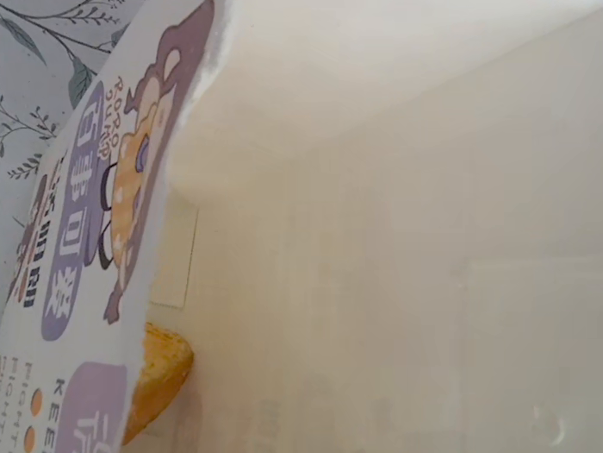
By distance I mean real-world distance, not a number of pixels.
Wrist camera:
What is the distance between the spot at pixel (459, 332) and the spot at pixel (141, 80), measured point to point? Roughly is fine. Say it as you would aloud. twelve centimetres
Measured from the camera, is the spot at pixel (448, 407) farther than the spot at pixel (110, 148)? yes
In terms of distance to the camera, which is greater: the spot at pixel (362, 60) or the spot at pixel (141, 80)? the spot at pixel (362, 60)
What's the z-distance of the spot at pixel (459, 332) from the camera? Roughly is fine. Say it as you would aloud. nineteen centimetres
Report the depth value at the spot at pixel (482, 63). Roughly is fine. Say it as you would aloud. twenty centimetres
